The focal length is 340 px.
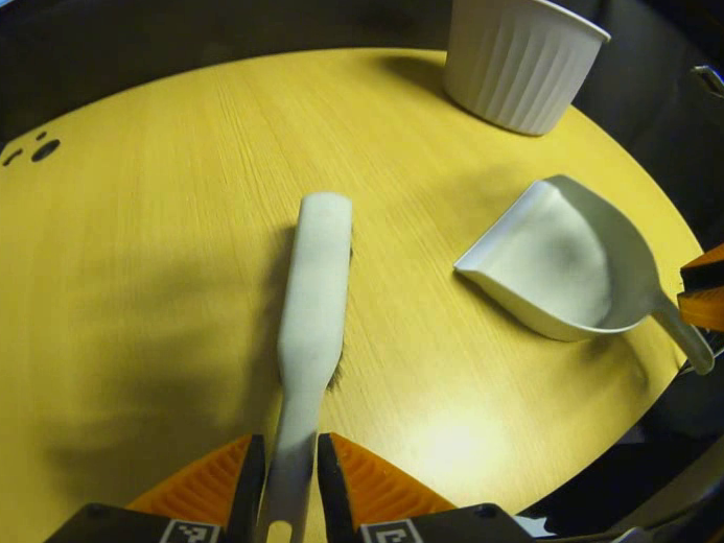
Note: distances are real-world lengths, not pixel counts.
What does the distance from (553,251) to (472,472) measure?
0.226 meters

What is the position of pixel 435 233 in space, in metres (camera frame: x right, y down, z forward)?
(0.062, -0.036, 0.274)

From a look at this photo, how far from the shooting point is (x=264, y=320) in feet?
0.711

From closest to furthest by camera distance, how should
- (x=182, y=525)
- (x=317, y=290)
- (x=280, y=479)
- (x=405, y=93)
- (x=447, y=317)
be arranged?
(x=182, y=525) < (x=280, y=479) < (x=317, y=290) < (x=447, y=317) < (x=405, y=93)

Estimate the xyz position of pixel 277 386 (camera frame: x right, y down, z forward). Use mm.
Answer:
(-51, 83, 193)

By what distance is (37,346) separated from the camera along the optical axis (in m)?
0.170

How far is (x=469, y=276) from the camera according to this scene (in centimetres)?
25.2

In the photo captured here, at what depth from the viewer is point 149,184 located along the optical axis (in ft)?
0.876

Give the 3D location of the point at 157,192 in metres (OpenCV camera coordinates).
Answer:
(-0.187, -0.089, 0.262)

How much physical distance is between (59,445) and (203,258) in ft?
0.693

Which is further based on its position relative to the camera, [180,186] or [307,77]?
[307,77]

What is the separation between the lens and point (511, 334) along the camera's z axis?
0.777ft

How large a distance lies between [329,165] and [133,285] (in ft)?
0.697

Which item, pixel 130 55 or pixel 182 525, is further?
pixel 130 55

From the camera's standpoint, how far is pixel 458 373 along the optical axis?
217mm

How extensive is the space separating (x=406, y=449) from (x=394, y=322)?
0.324 ft

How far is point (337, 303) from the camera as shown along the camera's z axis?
0.554ft

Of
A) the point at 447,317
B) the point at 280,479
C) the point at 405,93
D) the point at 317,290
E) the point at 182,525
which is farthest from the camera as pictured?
the point at 405,93

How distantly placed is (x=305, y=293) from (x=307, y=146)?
21.6 cm

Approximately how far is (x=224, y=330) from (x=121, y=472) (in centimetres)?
14.2

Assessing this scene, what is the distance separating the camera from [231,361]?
0.198m

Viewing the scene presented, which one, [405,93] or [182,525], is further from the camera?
[405,93]

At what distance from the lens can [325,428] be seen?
0.186 m
